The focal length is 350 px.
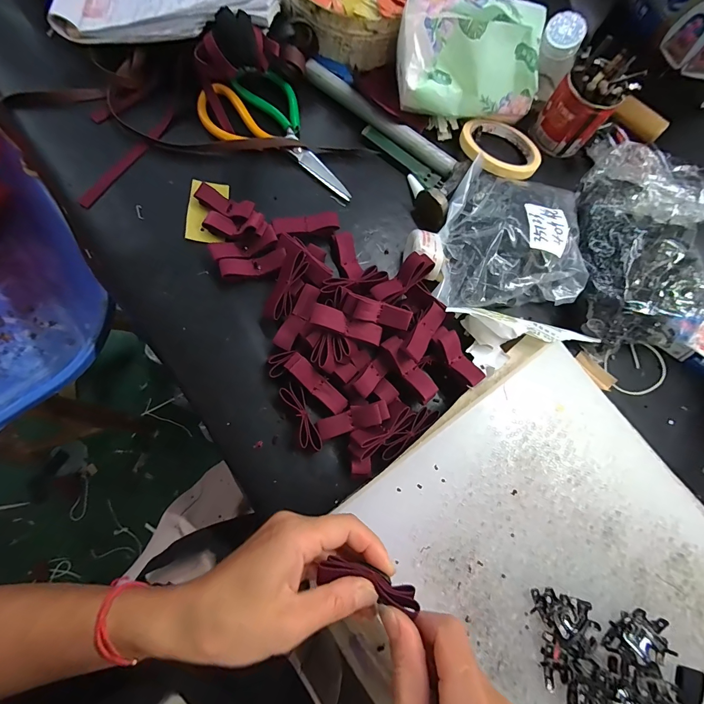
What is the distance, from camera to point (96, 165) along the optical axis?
34.7 cm

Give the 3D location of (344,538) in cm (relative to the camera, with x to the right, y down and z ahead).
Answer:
(-0.5, 11.5, 21.8)

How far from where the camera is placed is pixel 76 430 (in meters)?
0.810

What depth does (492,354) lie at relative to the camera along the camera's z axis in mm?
333

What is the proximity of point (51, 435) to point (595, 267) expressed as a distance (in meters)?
1.046

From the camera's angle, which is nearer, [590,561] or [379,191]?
[590,561]

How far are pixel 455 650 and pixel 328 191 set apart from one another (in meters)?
0.391

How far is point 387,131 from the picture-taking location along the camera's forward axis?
1.279ft

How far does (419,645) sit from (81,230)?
0.440m

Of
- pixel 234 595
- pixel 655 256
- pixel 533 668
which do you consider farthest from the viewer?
pixel 655 256

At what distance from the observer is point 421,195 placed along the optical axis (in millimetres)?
371

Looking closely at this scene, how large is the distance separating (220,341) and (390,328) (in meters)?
0.157

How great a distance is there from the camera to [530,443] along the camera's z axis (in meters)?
0.291

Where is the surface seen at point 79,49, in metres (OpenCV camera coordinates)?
(-0.280, -0.310, 0.364)

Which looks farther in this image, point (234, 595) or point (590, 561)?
point (590, 561)

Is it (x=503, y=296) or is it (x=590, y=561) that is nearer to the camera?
(x=590, y=561)

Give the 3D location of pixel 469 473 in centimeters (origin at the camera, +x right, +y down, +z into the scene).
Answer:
(9.3, 9.6, 28.1)

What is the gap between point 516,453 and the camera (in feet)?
0.944

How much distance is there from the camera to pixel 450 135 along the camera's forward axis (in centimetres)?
41.4

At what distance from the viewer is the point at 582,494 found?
0.286 m

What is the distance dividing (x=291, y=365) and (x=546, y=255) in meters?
0.257

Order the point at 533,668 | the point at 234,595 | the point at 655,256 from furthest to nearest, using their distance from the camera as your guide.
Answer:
1. the point at 655,256
2. the point at 533,668
3. the point at 234,595

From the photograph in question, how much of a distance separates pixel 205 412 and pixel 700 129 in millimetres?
600
